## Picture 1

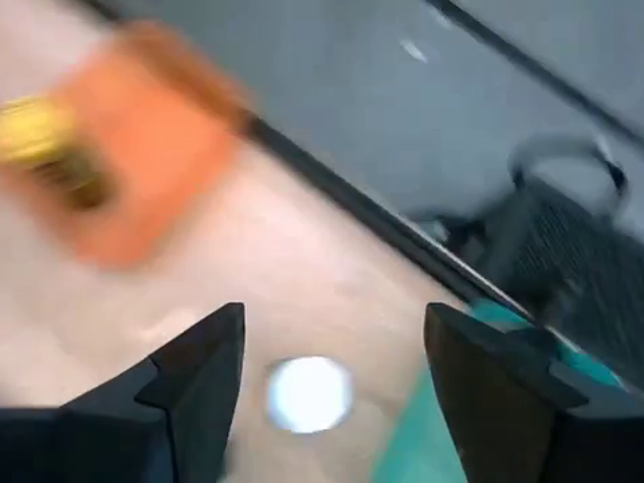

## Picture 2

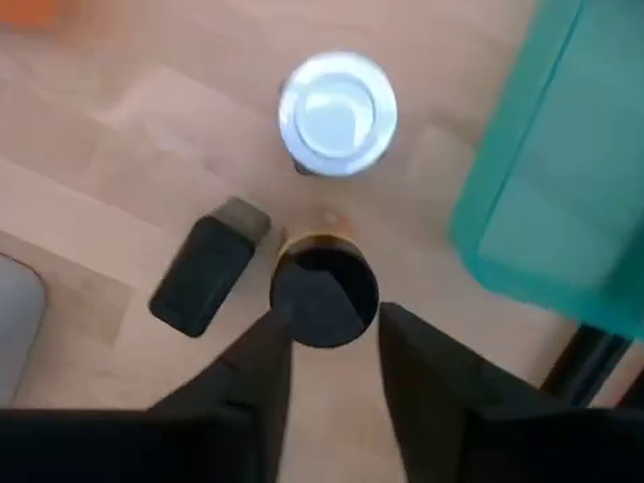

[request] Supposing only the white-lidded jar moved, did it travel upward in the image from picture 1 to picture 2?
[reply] yes
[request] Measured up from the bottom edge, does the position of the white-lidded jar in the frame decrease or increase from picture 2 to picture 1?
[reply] decrease
